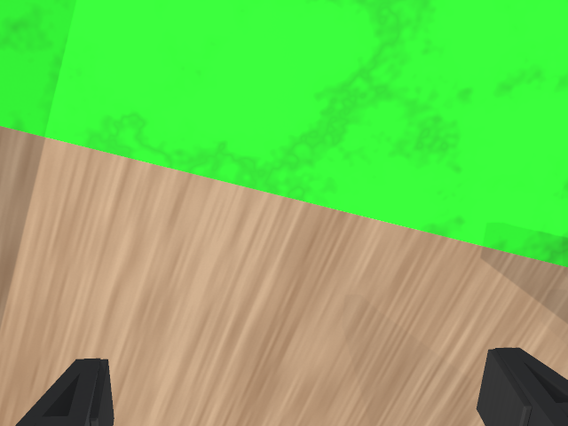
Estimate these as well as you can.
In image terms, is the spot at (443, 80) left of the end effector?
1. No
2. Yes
1.
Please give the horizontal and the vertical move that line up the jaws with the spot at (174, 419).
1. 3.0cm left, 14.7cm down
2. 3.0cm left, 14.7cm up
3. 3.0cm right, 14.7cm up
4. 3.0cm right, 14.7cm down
1.
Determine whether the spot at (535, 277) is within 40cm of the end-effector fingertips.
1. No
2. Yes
2.
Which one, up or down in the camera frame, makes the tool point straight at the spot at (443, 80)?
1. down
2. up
2.
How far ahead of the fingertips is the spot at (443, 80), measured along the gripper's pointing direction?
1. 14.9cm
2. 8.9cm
1.
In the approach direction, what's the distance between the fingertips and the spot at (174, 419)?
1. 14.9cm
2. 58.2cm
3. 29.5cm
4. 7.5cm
1.
